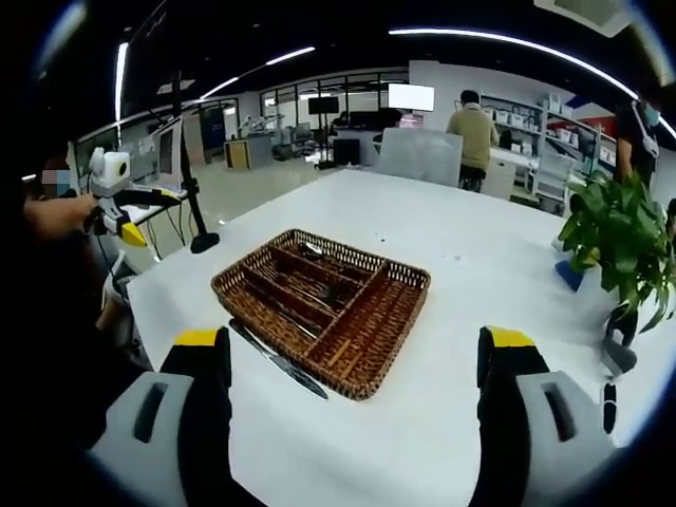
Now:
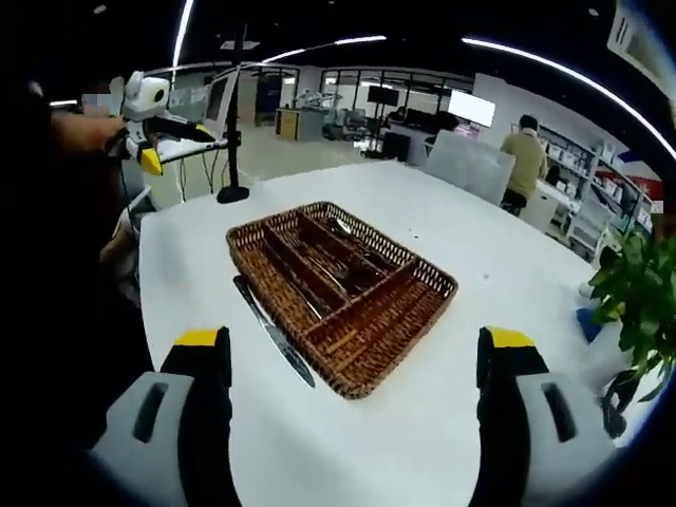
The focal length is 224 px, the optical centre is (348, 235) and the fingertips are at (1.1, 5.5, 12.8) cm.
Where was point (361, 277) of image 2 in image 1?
[341, 292]
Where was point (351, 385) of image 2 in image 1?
[356, 387]
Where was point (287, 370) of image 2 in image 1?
[299, 389]
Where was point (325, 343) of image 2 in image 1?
[325, 358]
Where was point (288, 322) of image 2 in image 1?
[289, 349]
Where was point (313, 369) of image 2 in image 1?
[322, 383]
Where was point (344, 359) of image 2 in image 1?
[346, 367]
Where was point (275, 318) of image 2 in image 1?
[276, 348]
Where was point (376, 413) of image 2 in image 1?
[383, 408]
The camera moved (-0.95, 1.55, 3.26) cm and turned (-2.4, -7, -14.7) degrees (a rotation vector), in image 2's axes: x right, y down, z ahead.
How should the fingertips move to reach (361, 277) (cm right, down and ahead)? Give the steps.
In image 1: (341, 292)
Lens distortion: small
Without the rotation = (341, 292) rotated by (2.4, 7, 14.7) degrees = (355, 282)
Disparity in x = 355 - 361 = -6 px, too small to triangulate
Depth ≈ 38.2 cm
Right of the camera = (x - centre x) × depth / focal length = (361 - 348) × 38.2 / 224 = 2.2 cm
Down from the camera = (y - centre y) × depth / focal length = (277 - 235) × 38.2 / 224 = 7.2 cm
Offset = (right, down, depth) - fingertips = (2.2, 7.2, 38.2) - (1.1, 5.5, 12.8) = (1.1, 1.7, 25.4) cm
Between the fingers? no
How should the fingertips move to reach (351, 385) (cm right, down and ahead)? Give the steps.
In image 1: (356, 387)
Lens distortion: too large to triangulate
Depth ≈ 18.6 cm
Right of the camera ≈ 0.2 cm
Down from the camera ≈ 14.8 cm
Offset = (right, down, depth) - fingertips = (0.2, 14.8, 18.6) - (1.1, 5.5, 12.8) = (-0.9, 9.3, 5.8) cm
Between the fingers? no
